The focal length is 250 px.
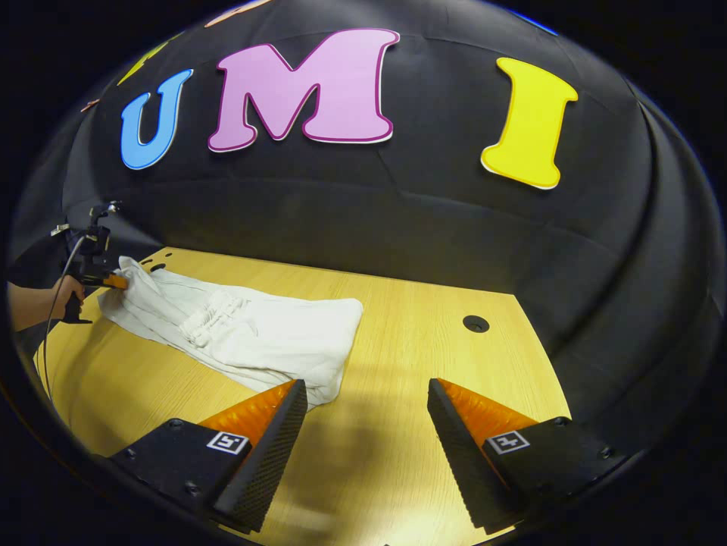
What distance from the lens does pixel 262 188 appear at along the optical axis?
0.44 m

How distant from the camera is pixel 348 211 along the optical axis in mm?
454

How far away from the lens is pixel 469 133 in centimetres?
31.8

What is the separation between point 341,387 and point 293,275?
0.34m

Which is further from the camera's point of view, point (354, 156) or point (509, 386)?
point (354, 156)

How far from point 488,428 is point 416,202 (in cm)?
41.2

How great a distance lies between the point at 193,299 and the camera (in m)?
0.43

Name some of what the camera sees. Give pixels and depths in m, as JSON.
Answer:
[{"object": "trousers", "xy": [254, 334], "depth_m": 0.331}, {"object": "table", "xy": [406, 455], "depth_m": 0.197}]

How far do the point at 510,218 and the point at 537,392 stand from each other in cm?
35.8

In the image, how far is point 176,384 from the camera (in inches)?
9.61

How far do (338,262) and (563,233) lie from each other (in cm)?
51.5

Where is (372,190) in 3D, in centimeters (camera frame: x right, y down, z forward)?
(1.6, -16.9, 41.7)

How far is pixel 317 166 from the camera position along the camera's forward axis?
1.302ft

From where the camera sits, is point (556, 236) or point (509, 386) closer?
point (509, 386)

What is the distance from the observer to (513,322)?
1.393ft

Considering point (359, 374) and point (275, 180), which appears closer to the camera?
point (359, 374)

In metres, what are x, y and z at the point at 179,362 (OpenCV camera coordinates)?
(-0.301, 0.162, 0.285)

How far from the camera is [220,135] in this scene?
13.67 inches
